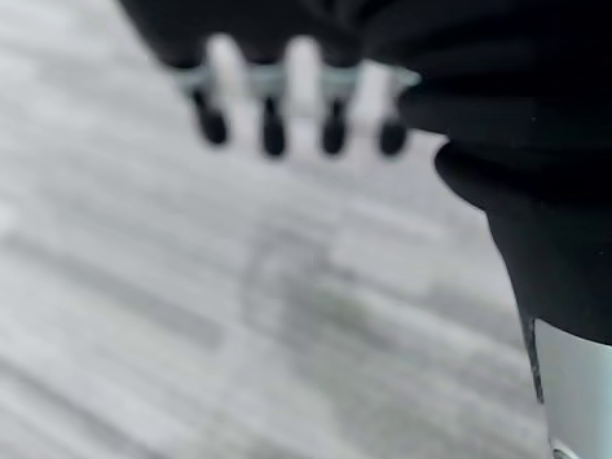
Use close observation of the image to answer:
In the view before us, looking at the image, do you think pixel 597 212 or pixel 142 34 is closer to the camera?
pixel 597 212

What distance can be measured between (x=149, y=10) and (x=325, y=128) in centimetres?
9.1

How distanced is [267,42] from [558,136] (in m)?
0.086

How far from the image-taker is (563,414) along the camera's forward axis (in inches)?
3.95

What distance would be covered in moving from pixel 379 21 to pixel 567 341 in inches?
3.16

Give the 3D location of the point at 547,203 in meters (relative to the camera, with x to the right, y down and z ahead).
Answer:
(0.045, -0.005, 0.073)

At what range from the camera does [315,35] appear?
0.395 ft

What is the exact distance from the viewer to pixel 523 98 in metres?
0.066

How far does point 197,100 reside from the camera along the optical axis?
0.148 metres

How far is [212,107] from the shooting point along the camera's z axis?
0.155 m

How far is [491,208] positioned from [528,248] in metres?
0.011

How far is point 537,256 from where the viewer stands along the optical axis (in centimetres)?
8.2

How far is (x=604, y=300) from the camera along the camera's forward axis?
0.080 m

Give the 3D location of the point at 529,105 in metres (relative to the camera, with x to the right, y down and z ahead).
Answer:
(0.037, -0.021, 0.066)

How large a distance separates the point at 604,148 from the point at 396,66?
0.040 m

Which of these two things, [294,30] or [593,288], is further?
[294,30]

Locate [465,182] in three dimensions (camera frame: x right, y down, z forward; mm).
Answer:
(34, -10, 86)

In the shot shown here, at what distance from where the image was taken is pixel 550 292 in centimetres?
8.6

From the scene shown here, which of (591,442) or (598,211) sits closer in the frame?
(598,211)

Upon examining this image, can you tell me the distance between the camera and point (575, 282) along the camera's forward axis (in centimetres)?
8.1

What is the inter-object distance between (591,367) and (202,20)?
128 mm
